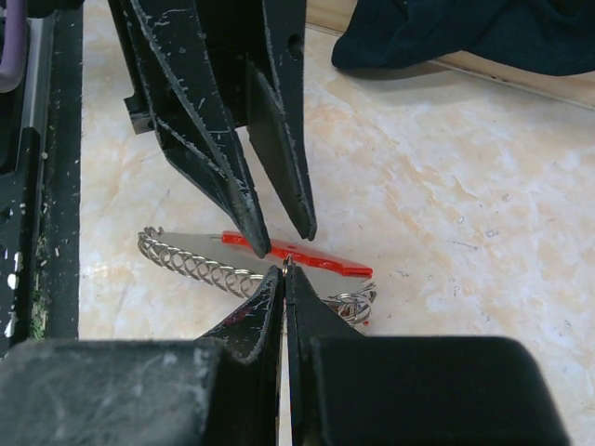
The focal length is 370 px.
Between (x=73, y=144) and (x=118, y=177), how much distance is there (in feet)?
0.211

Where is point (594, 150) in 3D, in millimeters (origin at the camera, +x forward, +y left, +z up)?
(319, -264, 67)

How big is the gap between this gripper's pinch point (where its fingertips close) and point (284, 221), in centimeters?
13.7

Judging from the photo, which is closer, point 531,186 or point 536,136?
point 531,186

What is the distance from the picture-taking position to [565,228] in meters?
0.285

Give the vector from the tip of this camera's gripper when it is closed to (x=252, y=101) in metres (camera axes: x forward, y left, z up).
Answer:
(0.021, 0.017, 0.078)

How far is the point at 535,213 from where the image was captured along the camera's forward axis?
0.953ft

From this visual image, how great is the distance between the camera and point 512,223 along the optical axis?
28.6cm

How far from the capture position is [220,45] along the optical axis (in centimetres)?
15.6

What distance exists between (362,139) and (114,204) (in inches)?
8.40

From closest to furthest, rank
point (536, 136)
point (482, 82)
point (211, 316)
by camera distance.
point (211, 316) < point (536, 136) < point (482, 82)

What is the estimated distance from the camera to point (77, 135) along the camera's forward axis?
12.81 inches

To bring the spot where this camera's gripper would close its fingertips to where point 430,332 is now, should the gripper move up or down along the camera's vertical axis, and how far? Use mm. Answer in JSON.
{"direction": "down", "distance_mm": 52}

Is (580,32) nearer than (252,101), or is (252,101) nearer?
(252,101)

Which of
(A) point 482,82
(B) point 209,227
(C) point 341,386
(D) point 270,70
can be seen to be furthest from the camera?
(A) point 482,82

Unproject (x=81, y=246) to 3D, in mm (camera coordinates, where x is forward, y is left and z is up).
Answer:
(273, 163, -16)

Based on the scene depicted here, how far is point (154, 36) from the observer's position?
12.0 centimetres

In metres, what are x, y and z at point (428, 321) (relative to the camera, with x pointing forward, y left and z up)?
(0.251, -0.090, -0.066)

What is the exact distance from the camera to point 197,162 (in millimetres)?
172

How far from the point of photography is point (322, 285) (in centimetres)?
25.0

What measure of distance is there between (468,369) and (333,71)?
365 mm

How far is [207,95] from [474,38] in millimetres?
277

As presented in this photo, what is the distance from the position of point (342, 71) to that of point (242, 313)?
322mm

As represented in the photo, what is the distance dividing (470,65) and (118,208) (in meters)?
0.346

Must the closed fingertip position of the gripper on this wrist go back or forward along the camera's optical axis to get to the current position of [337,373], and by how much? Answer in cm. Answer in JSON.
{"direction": "back", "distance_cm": 11.0}

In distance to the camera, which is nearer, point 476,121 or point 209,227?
point 209,227

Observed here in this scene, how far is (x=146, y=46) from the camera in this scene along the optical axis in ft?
0.451
